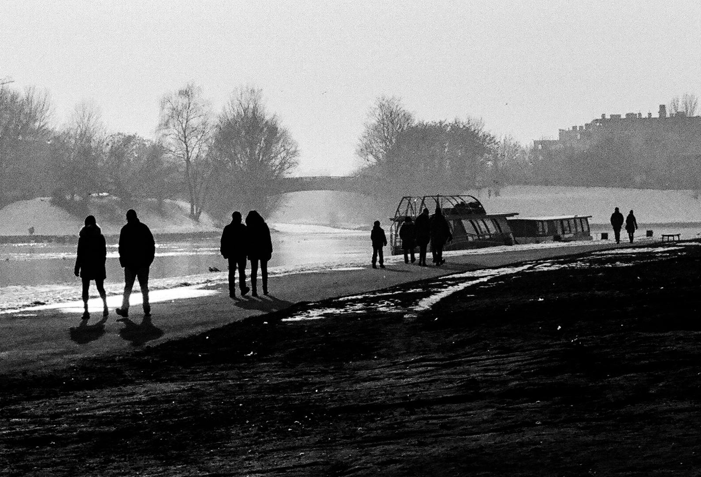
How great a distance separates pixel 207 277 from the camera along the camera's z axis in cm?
3600

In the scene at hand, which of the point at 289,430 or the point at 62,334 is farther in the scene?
the point at 62,334

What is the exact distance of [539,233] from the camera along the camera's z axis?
7750 centimetres

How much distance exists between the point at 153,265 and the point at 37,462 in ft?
151

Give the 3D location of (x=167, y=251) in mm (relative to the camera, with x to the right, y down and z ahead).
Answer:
(-9515, 654, 73352)

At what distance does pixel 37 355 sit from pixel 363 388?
16.4 feet

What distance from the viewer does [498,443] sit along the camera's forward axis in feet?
28.1

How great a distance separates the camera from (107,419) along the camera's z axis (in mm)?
10577

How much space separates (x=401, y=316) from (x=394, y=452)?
10.3 meters

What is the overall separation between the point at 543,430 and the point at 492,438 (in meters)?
0.35

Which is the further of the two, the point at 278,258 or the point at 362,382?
the point at 278,258

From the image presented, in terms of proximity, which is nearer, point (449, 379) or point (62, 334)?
point (449, 379)

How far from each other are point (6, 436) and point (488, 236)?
58.4 metres

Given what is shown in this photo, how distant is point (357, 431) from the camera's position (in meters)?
9.52

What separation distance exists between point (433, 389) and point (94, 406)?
2.71 meters

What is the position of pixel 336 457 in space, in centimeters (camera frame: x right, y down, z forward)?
(-8, 133, 857)

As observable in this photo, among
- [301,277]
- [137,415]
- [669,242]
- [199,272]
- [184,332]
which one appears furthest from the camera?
[669,242]

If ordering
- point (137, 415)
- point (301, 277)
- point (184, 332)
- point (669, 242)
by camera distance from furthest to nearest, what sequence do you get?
point (669, 242), point (301, 277), point (184, 332), point (137, 415)

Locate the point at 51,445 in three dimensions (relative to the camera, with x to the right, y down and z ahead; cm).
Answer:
(-200, 139, 943)

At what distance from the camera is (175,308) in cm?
2206

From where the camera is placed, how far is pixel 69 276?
44.8 meters

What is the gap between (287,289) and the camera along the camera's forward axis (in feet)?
87.6

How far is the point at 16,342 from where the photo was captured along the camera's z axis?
1693cm
